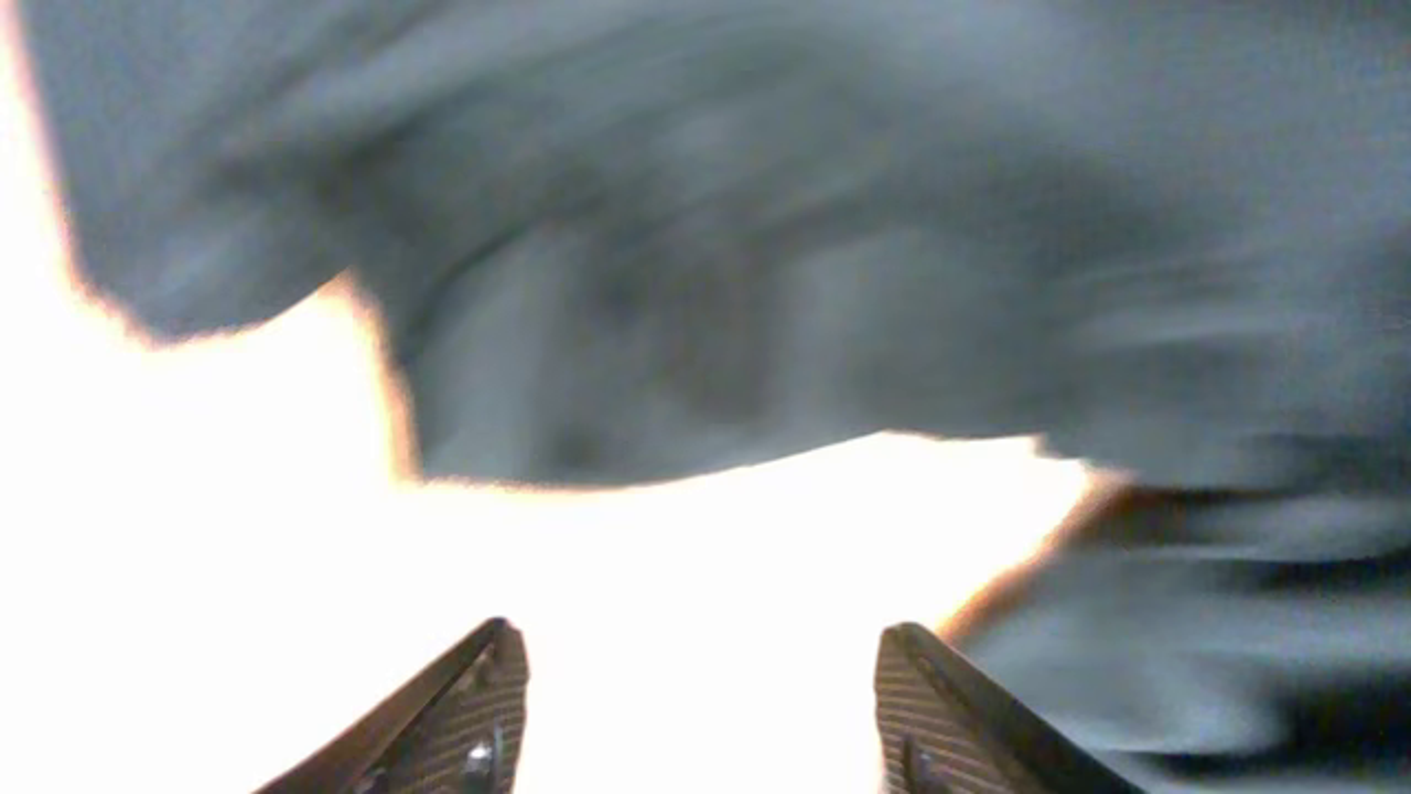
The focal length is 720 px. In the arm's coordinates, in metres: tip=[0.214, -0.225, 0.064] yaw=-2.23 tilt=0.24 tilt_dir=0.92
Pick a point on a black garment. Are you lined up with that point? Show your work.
Black garment: pixel (737, 230)
Where the gripper would land: (779, 418)
Offset right in the picture ~ -0.011 m
Offset up in the picture ~ 0.040 m
Picture right, in the arm's axes = (cos(yaw), sin(yaw)) = (cos(-2.23), sin(-2.23)) = (-0.612, -0.790)
Picture up, in the arm's axes = (-sin(yaw), cos(yaw)) = (0.790, -0.612)
Move = offset right * picture right + offset up * picture up = -0.011 * (-0.612, -0.790) + 0.040 * (0.790, -0.612) = (0.038, -0.016) m
New position = tip + move = (0.214, -0.225) + (0.038, -0.016) = (0.252, -0.241) m
Distance to move = sqrt(0.038**2 + (-0.016)**2) = 0.041 m
Lined up (within 0.02 m)? 0.041 >= 0.02, so no
